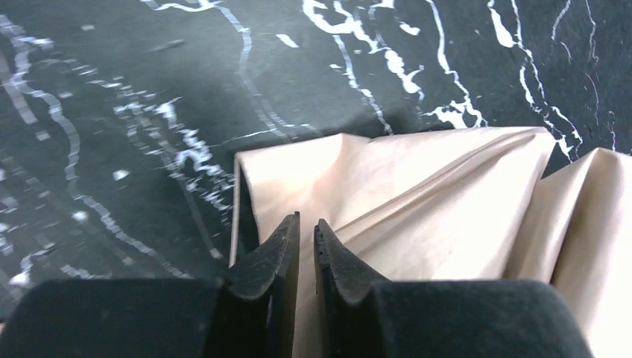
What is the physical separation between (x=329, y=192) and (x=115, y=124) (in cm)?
10.6

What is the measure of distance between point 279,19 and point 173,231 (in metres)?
0.118

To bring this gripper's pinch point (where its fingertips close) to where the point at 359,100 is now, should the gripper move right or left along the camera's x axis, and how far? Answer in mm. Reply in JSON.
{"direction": "right", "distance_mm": 29}

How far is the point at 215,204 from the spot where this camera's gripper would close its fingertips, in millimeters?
50

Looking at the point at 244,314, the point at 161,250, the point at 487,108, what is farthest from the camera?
the point at 487,108

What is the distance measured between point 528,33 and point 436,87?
7.3cm

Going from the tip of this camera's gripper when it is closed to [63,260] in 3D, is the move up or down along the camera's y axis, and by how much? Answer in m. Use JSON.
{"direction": "down", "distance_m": 0.020}

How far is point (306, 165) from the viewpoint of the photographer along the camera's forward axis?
172 millimetres

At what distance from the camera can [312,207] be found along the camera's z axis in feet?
0.564

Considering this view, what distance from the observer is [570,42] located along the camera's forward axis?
0.686ft

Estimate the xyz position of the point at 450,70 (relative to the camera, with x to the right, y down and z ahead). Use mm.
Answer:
(82, -66, 188)

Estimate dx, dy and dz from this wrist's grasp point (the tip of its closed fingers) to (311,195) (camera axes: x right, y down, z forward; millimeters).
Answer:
(3, -10, 25)

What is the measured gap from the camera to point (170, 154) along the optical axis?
15.5cm

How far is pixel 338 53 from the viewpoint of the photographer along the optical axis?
0.546 feet

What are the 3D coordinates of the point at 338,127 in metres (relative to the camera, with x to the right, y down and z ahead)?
(0.016, -0.030, 0.176)

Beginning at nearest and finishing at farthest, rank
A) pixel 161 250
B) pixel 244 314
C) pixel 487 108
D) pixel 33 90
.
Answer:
1. pixel 244 314
2. pixel 33 90
3. pixel 161 250
4. pixel 487 108

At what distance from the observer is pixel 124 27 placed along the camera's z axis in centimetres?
13.7

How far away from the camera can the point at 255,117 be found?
16.2cm

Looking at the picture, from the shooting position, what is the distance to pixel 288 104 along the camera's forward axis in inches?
6.52

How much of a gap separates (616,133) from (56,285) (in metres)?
0.337

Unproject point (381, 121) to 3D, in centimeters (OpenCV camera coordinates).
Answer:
(4.1, -3.5, 18.3)

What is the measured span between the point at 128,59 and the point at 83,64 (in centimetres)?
1.8

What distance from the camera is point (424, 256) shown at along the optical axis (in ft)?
0.476

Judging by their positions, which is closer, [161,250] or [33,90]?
[33,90]

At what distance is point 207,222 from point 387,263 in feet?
0.305

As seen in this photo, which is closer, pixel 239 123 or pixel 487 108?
pixel 239 123
